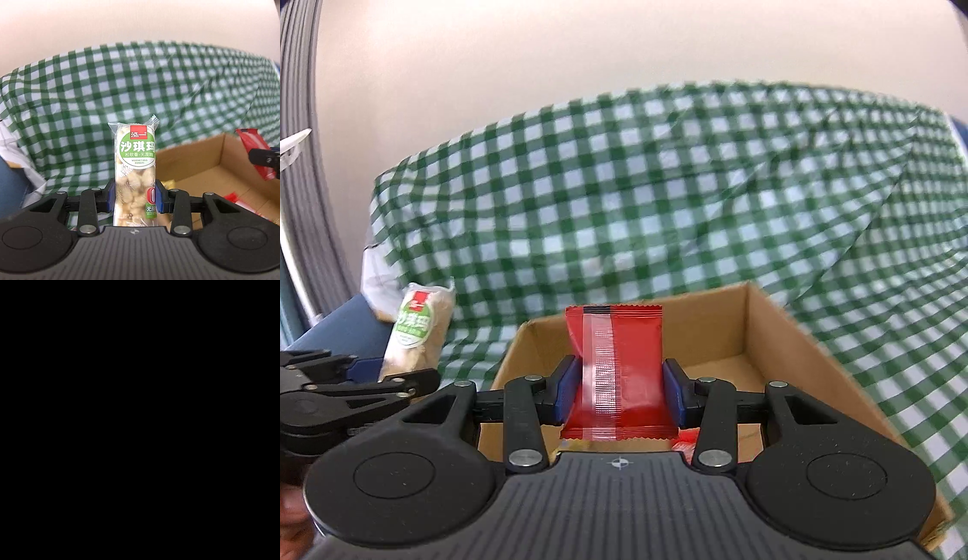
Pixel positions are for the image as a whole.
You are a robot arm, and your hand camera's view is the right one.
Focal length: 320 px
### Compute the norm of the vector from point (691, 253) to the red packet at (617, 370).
48 centimetres

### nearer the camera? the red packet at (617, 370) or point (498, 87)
the red packet at (617, 370)

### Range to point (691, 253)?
58 centimetres

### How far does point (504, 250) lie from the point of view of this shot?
55 centimetres

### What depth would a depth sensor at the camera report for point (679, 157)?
56 centimetres

